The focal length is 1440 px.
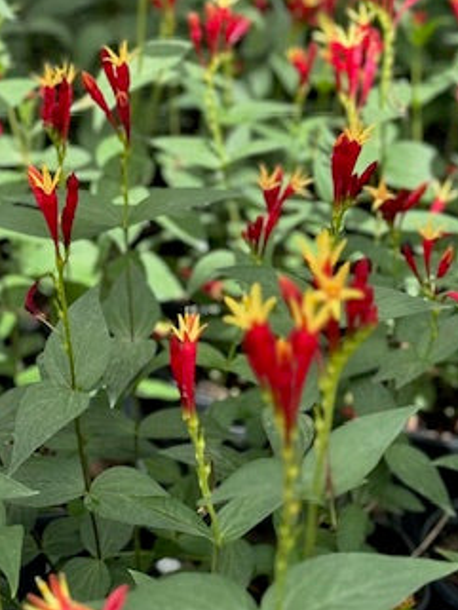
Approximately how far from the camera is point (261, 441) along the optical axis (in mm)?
1167

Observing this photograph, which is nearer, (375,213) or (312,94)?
(375,213)

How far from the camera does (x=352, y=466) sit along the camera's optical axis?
2.32 ft

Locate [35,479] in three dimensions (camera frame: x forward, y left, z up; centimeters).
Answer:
(101, 14, -12)

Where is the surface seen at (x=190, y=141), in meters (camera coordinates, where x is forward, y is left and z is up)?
(1.40, 0.04, 0.16)

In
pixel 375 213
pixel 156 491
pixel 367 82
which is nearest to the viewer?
pixel 156 491

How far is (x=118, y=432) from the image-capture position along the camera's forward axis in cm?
114

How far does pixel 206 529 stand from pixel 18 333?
1.87 ft

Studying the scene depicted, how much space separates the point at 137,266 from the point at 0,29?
52 cm

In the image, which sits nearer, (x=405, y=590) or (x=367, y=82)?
(x=405, y=590)

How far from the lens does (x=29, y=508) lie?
1.11 metres

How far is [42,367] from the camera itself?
3.16ft

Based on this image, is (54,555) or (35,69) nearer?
(54,555)

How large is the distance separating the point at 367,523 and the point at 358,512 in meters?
0.06

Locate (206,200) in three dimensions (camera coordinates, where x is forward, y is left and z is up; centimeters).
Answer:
(104, 2, 8)

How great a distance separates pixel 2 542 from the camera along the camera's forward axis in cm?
91

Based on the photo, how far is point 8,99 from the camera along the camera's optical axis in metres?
1.33

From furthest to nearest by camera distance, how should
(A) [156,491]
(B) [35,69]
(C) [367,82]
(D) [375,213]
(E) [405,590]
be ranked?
(B) [35,69], (D) [375,213], (C) [367,82], (A) [156,491], (E) [405,590]

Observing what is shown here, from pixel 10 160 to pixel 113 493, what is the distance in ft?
1.52

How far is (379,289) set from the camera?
3.02 feet

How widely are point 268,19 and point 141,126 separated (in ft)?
1.59

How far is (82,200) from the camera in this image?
3.53ft

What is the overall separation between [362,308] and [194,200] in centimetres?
39
